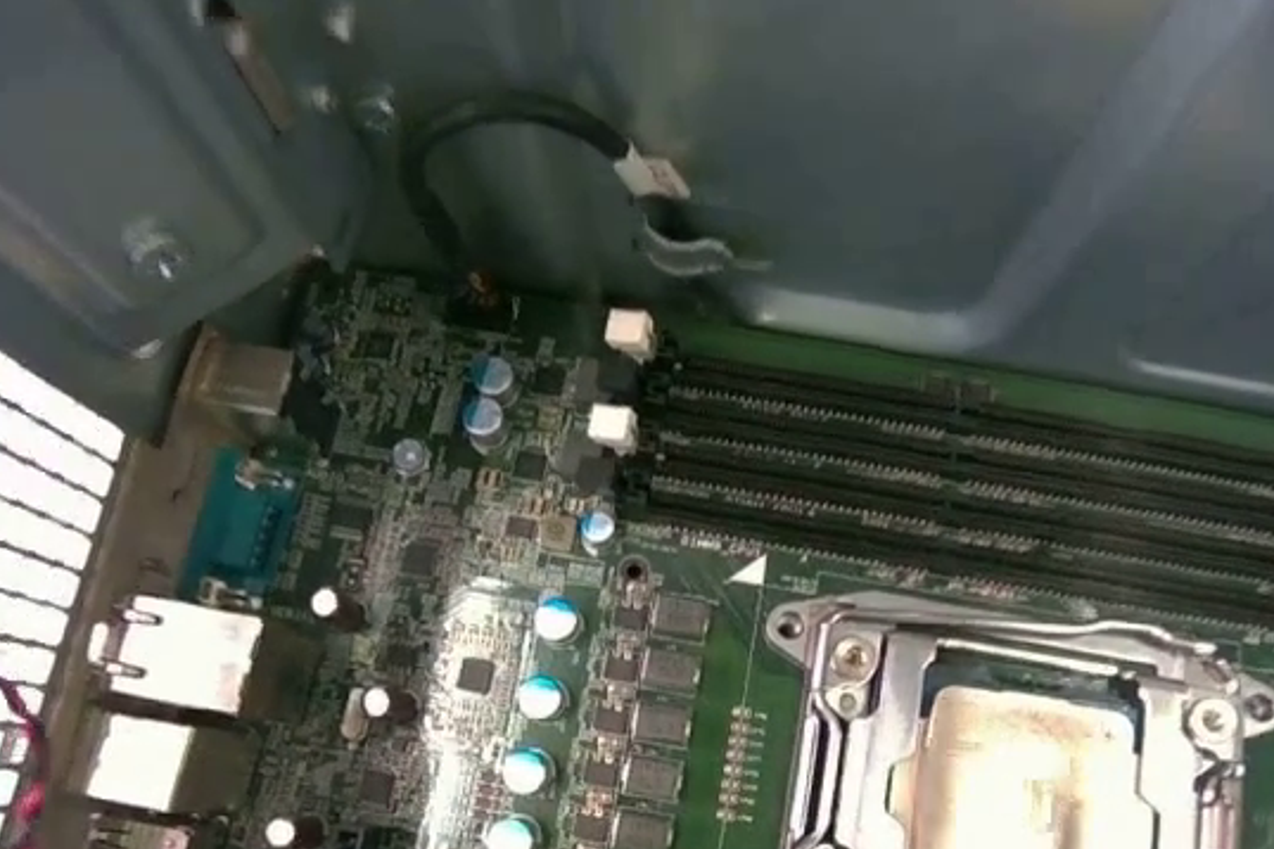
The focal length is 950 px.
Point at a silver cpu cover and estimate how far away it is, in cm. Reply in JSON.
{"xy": [1018, 786], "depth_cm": 17.3}
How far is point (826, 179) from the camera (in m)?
0.158
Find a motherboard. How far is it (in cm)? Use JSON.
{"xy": [534, 596], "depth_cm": 18.8}
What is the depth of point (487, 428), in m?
0.187
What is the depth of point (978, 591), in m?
0.188
